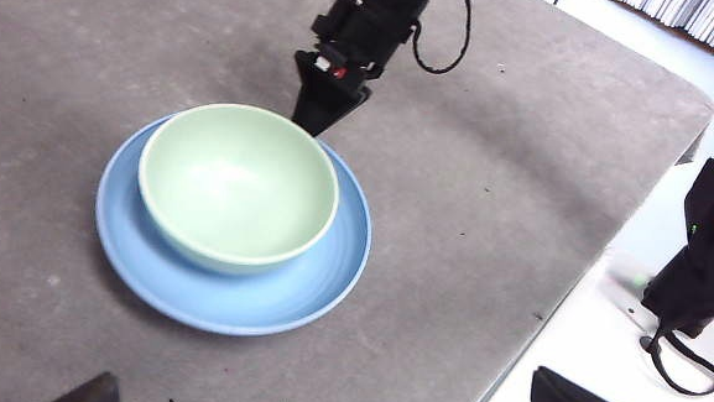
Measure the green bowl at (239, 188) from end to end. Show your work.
True span ≈ 14.6 cm
Edges: (186, 110), (289, 259)
Span in the image = √((289 - 186)² + (259 - 110)²) = 181 px
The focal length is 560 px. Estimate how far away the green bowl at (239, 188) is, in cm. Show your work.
Depth = focal length · true span / span in the image = 560 · 14.6 / 181 = 45.2 cm
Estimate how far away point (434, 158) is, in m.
0.623
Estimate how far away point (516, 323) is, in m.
0.494
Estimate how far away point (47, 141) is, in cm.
52.1
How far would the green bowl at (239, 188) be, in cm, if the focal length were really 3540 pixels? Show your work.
Depth = focal length · true span / span in the image = 3540 · 14.6 / 181 = 285.5 cm
